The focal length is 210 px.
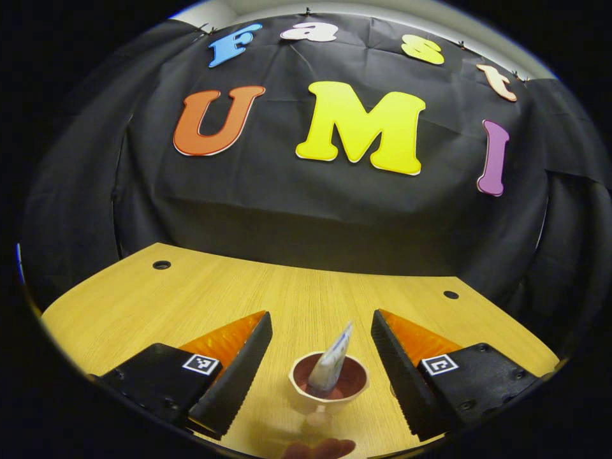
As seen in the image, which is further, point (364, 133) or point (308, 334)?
point (364, 133)

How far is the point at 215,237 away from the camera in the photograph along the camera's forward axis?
0.547 meters

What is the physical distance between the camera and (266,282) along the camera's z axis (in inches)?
17.20

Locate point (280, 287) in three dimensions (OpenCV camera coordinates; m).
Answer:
(-0.056, 0.141, 0.423)

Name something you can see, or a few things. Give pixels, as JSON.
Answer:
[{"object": "white toothpaste tube", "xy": [332, 364]}]

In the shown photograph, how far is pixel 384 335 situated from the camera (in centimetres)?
10.8

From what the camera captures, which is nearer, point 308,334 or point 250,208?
point 308,334

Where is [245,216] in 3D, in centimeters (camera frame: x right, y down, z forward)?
(-16.2, -4.0, 52.9)

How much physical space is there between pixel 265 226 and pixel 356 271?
0.945ft

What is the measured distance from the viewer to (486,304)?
1.171 ft

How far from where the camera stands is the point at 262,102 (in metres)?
0.469

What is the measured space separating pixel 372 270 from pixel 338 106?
1.750ft

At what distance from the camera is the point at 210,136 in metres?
0.494

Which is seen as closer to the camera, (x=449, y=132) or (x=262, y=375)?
(x=262, y=375)

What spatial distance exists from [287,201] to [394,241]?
317mm

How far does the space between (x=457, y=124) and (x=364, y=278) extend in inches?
24.65

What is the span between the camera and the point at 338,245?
536mm

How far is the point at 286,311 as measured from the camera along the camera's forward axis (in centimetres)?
34.0
